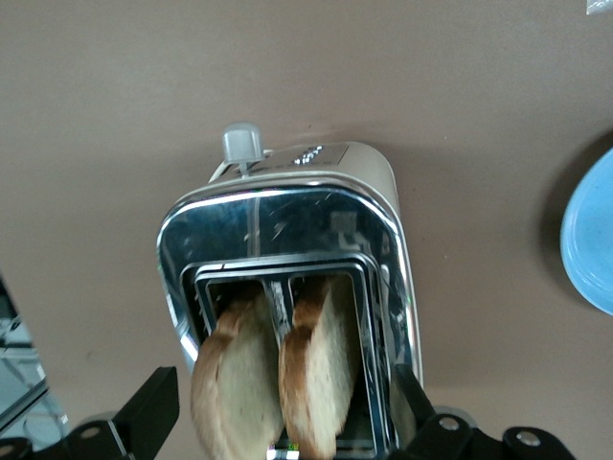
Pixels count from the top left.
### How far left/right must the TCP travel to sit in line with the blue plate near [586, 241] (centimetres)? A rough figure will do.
27 centimetres to the right.

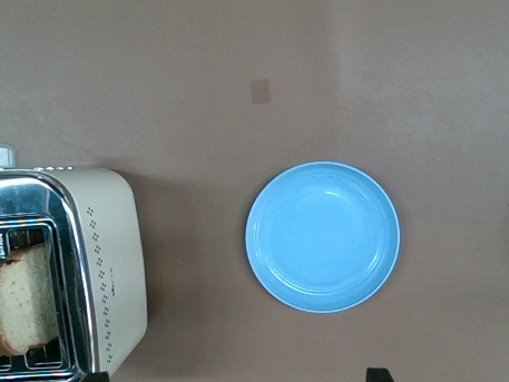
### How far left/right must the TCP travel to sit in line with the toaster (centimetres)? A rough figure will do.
24 centimetres to the left.

